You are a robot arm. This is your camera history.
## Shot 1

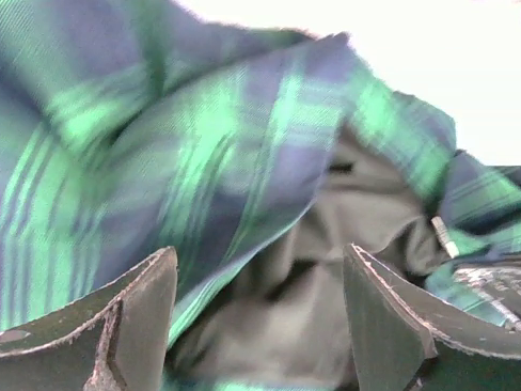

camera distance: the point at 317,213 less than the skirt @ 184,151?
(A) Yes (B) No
(B) No
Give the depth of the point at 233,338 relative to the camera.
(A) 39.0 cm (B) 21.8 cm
(B) 21.8 cm
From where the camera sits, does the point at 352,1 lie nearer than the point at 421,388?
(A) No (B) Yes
(A) No
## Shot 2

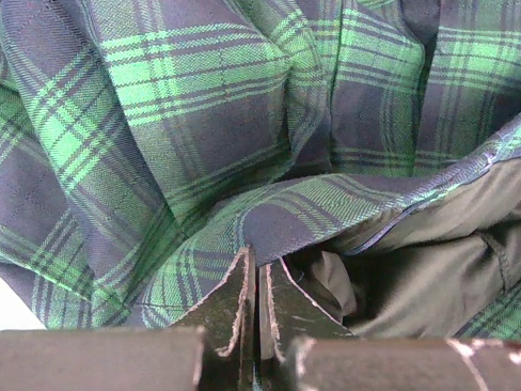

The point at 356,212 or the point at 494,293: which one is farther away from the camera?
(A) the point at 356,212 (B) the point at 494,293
(B) the point at 494,293
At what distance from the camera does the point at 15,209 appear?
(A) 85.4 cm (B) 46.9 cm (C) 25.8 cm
(C) 25.8 cm
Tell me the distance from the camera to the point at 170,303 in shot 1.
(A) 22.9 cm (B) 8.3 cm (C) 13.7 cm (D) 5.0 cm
(C) 13.7 cm
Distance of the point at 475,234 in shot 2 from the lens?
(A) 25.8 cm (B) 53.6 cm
(A) 25.8 cm
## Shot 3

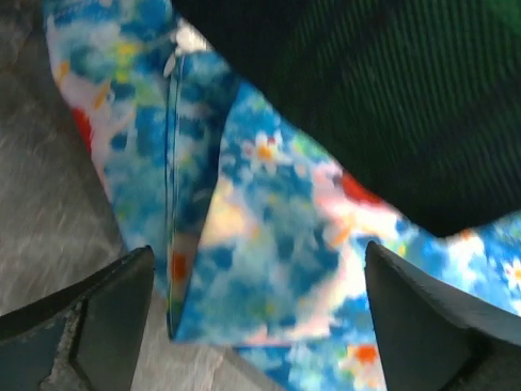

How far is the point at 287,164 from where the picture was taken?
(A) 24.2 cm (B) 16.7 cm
(B) 16.7 cm
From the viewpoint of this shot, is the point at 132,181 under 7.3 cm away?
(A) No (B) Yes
(A) No
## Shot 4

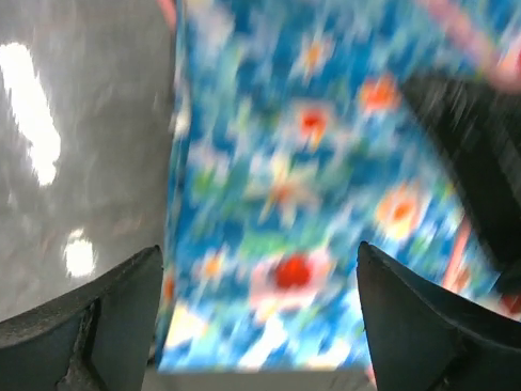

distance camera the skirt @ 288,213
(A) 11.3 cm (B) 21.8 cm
(B) 21.8 cm
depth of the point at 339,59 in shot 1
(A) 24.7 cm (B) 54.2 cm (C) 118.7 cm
(A) 24.7 cm
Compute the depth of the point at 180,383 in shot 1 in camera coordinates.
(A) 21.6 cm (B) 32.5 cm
(A) 21.6 cm
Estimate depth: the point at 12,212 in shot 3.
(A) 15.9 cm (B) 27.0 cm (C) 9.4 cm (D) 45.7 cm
(A) 15.9 cm
